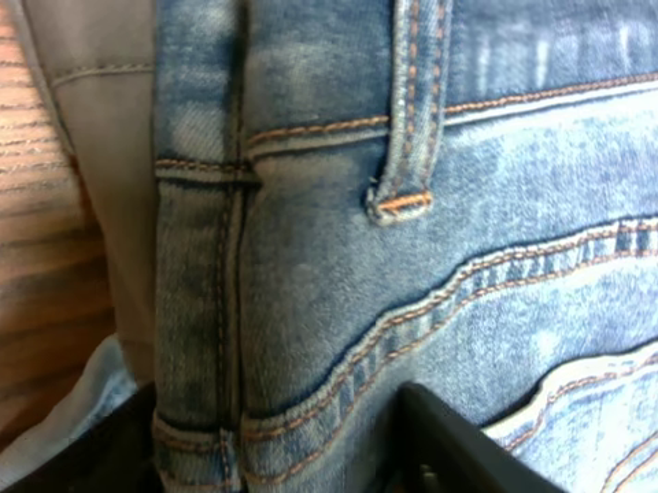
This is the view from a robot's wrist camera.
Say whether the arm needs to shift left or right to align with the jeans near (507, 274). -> right
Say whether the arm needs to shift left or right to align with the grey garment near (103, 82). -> left
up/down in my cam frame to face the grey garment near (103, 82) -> up
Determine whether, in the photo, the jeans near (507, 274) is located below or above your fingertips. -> above
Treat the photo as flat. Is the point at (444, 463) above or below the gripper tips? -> below
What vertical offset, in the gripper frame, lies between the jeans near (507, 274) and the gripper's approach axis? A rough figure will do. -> 1 inch up
